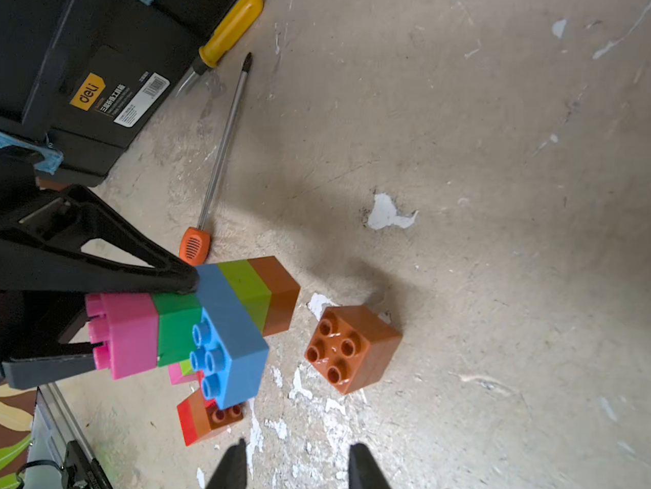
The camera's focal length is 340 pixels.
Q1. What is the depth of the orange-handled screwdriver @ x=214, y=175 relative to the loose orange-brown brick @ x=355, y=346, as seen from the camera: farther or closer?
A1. farther

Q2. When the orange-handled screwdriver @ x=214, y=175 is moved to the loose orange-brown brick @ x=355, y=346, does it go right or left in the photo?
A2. right

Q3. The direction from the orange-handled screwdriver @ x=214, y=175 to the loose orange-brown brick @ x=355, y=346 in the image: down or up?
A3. down

